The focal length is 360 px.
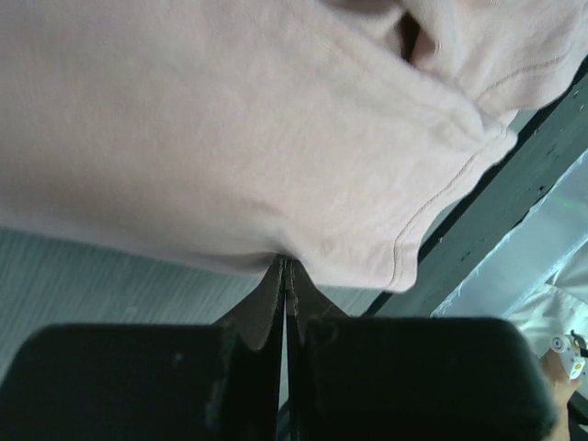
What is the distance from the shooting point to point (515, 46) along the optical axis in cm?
14.0

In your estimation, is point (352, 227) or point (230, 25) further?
point (352, 227)

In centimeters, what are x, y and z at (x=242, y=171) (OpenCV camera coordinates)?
(-1.7, -1.6, 11.3)

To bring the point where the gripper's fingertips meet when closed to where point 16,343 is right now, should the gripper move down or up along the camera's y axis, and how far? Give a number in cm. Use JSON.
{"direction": "down", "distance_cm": 2.0}

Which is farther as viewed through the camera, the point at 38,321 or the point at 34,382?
the point at 38,321

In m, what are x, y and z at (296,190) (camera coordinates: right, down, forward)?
(0.001, -0.012, 0.133)

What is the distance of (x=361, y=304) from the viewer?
0.824 ft

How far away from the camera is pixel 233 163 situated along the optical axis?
0.11 meters

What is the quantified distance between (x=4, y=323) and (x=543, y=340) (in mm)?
1197

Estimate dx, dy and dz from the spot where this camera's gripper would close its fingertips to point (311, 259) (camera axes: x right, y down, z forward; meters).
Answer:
(0.010, -0.003, 0.001)

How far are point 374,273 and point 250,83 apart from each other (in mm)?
127

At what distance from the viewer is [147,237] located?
10.9cm

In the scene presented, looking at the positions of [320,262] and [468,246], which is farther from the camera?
[468,246]

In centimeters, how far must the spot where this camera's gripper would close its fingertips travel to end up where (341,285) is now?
4.2

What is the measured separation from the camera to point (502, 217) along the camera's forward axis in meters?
0.29

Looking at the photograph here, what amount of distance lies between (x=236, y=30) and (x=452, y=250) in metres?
0.25

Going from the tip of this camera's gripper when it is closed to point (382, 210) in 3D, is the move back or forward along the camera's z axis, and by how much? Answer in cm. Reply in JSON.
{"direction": "forward", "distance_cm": 2.6}

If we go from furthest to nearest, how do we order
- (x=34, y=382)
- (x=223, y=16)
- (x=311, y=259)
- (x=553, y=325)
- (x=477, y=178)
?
(x=553, y=325)
(x=477, y=178)
(x=311, y=259)
(x=223, y=16)
(x=34, y=382)

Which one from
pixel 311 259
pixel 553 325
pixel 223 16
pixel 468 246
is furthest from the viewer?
pixel 553 325

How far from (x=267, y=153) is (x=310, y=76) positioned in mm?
30

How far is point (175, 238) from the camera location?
11.4 cm

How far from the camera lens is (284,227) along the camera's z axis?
0.441ft

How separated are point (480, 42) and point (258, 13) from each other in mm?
98

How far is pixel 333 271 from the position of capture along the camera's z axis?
16.6 cm

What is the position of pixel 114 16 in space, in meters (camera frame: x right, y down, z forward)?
(-0.035, -0.040, 0.069)

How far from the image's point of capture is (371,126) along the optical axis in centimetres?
12.4

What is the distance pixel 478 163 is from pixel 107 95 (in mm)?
166
